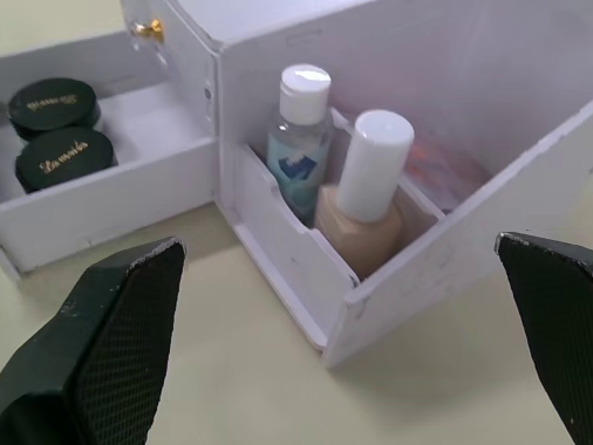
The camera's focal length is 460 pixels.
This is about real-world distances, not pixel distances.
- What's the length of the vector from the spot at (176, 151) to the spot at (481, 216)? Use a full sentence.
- The spot at (176, 151) and the spot at (481, 216) sit about 16.0 centimeters from each other.
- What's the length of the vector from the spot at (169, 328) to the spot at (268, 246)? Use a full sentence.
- The spot at (169, 328) and the spot at (268, 246) sit about 16.6 centimeters from each other.
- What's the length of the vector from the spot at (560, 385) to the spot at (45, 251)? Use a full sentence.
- The spot at (560, 385) and the spot at (45, 251) sit about 25.3 centimeters from each other.
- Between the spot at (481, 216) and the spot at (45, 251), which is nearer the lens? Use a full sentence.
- Looking at the spot at (45, 251) and the spot at (481, 216), the camera sits closer to the spot at (481, 216).
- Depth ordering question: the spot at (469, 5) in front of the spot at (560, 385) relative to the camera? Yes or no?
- No
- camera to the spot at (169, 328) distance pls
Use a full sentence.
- Relative to the camera, the spot at (169, 328) sits at a depth of 9.0 centimeters.
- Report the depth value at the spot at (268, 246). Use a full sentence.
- In camera coordinates, the spot at (268, 246) has a depth of 25.6 centimeters.
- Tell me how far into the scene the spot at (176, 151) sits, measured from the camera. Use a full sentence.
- The image puts the spot at (176, 151) at a depth of 25.3 centimeters.
